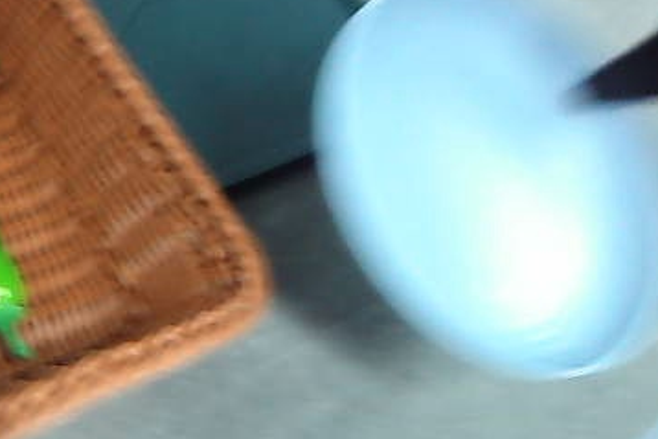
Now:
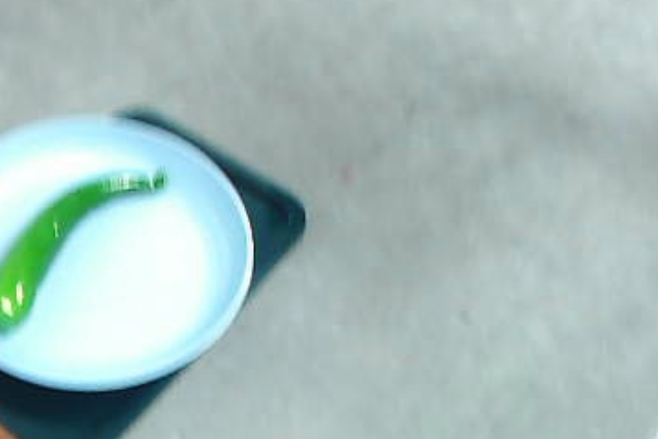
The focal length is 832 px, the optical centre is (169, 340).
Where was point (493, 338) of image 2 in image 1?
hidden
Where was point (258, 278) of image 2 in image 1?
hidden
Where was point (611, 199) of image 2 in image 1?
out of view
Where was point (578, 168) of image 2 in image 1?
out of view
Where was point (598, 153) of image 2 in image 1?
out of view
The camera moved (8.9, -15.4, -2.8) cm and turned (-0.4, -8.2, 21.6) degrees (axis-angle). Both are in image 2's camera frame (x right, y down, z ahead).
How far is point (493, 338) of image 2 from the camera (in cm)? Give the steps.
Match in image 1: hidden, so can't triangulate
Depth: about 51.9 cm
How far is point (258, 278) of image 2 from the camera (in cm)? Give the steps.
Match in image 1: hidden, so can't triangulate
Depth: about 53.5 cm
